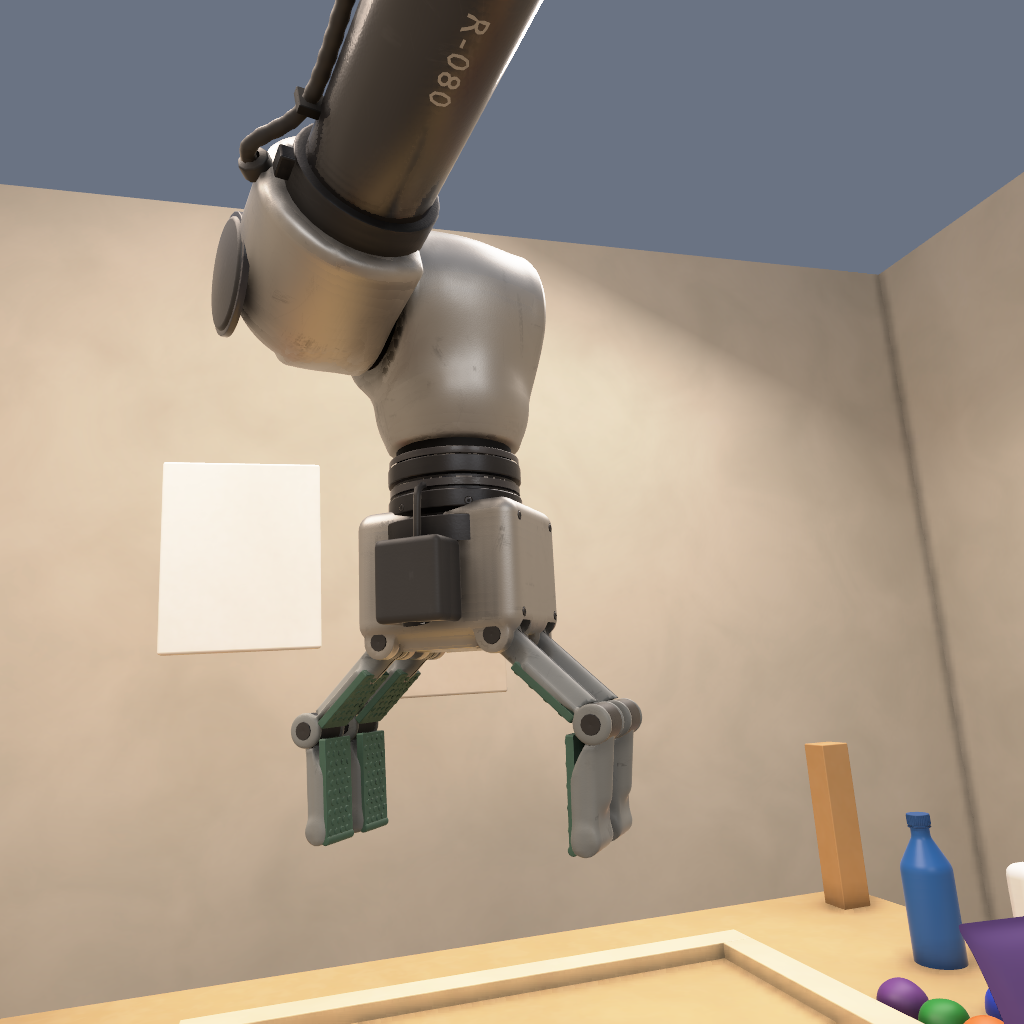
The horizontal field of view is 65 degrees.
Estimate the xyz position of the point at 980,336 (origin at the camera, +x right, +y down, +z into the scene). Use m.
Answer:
(1.520, -0.569, 2.602)

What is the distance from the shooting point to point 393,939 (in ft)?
6.789

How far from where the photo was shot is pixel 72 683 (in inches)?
78.61

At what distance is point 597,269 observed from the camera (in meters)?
2.698

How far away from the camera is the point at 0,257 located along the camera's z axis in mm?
2175

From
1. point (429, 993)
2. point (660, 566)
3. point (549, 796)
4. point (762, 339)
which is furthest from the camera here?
point (762, 339)

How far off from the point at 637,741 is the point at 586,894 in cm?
44.1

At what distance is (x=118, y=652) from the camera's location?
204.1 centimetres

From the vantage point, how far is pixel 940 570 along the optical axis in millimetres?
2757

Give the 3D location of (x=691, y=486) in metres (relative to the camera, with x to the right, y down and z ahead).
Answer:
(0.584, -0.083, 2.612)

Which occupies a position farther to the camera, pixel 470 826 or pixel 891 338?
pixel 891 338

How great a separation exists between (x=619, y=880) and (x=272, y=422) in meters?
1.625

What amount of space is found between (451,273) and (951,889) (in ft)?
3.930

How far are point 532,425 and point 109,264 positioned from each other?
1.291 meters

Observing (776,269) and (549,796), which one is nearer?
(549,796)

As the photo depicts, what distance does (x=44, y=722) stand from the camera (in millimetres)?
1961

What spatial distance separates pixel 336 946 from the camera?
202.9 centimetres

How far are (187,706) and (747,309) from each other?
2202mm

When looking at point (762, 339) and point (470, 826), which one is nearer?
point (470, 826)

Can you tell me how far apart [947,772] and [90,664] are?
2612 mm

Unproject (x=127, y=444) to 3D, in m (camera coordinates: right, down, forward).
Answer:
(-1.034, -0.182, 2.158)

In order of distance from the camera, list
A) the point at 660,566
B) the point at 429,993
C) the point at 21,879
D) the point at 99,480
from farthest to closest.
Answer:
the point at 660,566 → the point at 99,480 → the point at 21,879 → the point at 429,993

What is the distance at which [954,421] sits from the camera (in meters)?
2.702
